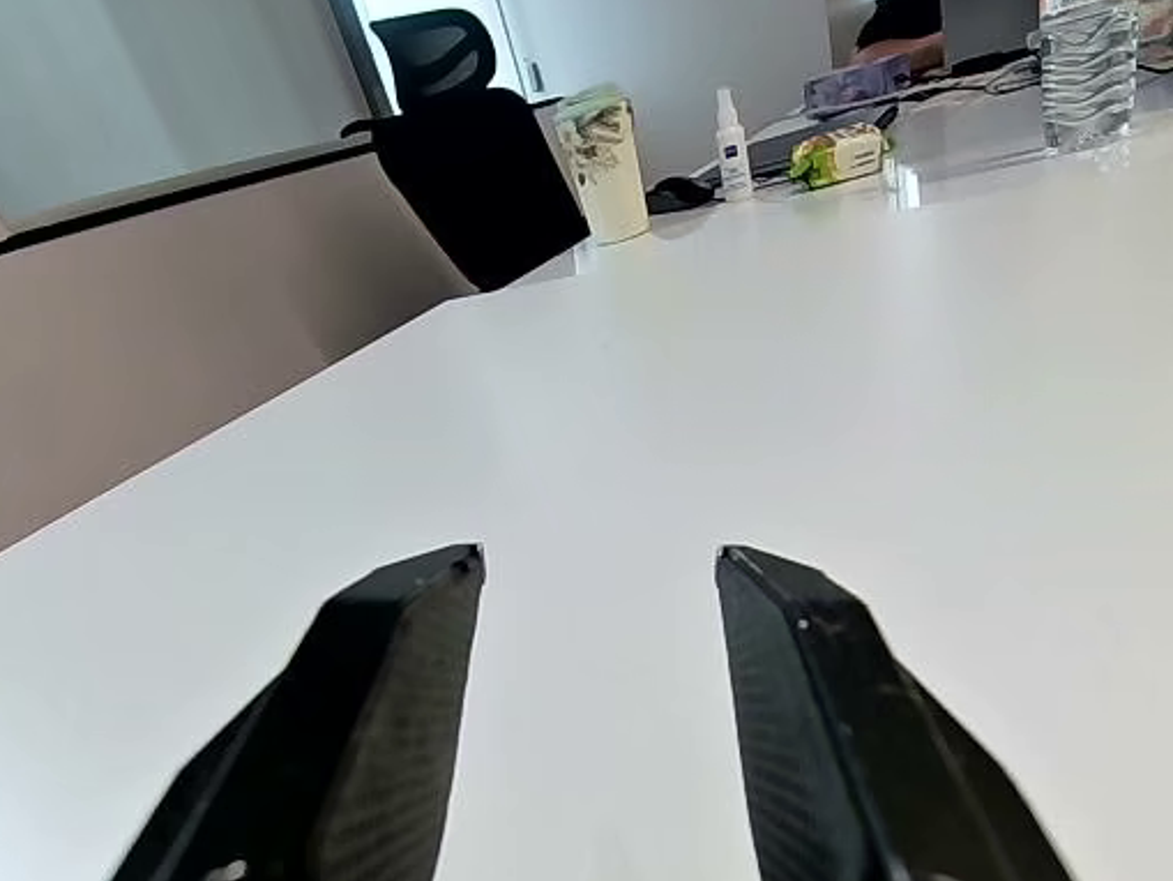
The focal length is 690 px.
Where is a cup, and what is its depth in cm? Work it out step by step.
Position in the image: (607, 160)
Opposite edges: (570, 174), (637, 157)
Apparent size = √((637 - 570)² + (174 - 157)²) = 69 px
True size ≈ 7.9 cm
Distance from the camera = focal length × true size / apparent size = 690 × 7.9 / 69 = 79.0 cm
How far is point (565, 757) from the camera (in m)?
0.184
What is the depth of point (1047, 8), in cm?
53.1
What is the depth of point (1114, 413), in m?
0.238
